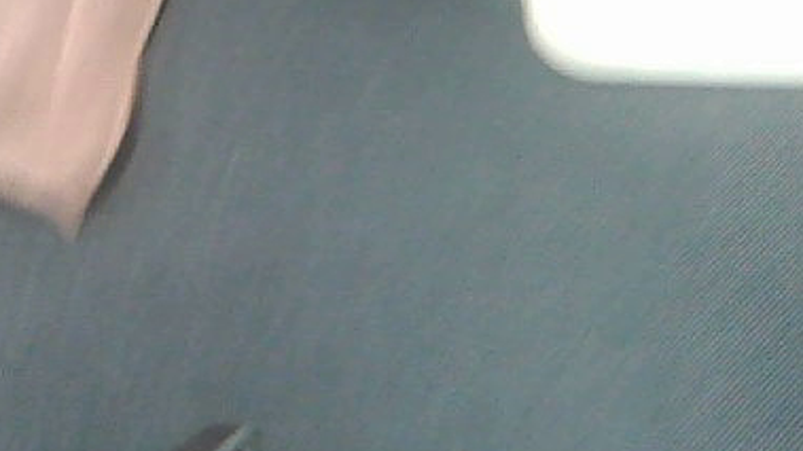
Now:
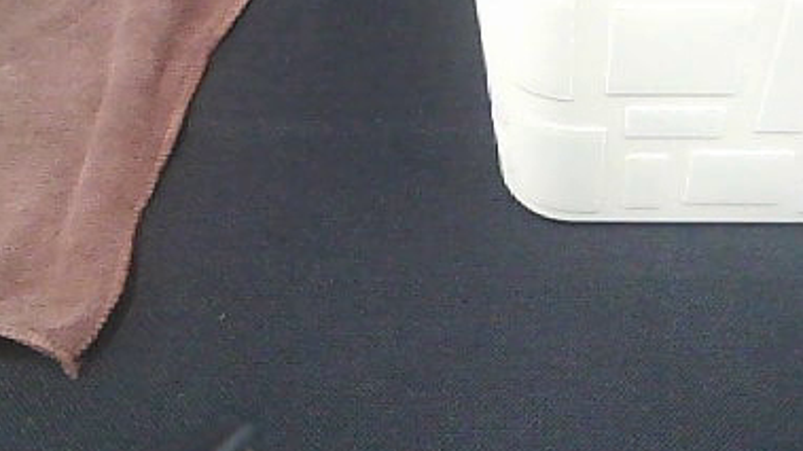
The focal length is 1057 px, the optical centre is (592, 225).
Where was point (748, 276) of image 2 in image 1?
[791, 142]
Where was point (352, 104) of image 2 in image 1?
out of view
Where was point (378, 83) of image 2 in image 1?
out of view
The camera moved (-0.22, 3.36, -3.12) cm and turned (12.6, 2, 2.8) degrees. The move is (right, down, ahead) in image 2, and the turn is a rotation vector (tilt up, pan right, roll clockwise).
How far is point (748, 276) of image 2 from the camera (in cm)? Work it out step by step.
Same point in image 1: (791, 142)
Lens distortion: small
With the camera's turn undone = (791, 142) rotated by (-12.6, -2, -2.8) degrees = (755, 367)
Shift in y = 367 - 276 = 91 px
Pixels from centre = 367 - 225 = 142 px
Depth = (focal length * move down - pixels from centre * move ahead) / shift = (1057 * 3.36 - 142 * (-3.12)) / 91 = (3551.52 - (-443.04)) / 91 = 3994.56 / 91 = 43.9 cm
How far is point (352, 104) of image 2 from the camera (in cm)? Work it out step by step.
Same point in image 1: out of view, so can't triangulate
Depth ~ 50.0 cm
